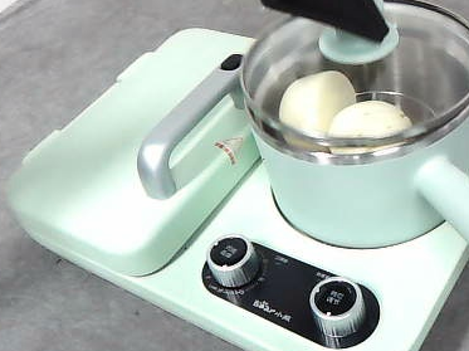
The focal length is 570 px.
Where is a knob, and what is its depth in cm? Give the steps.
Position in the image: (234, 262)
Edge pixels: (221, 238), (244, 283)
Size in the image = √((244 − 221)² + (283 − 238)²) = 51 px
True size ≈ 3.6 cm
Distance from the camera = focal length × true size / size in the image = 570 × 3.6 / 51 = 40.2 cm
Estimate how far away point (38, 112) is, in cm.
68.2
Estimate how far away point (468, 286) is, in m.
0.421
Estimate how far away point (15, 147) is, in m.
0.645
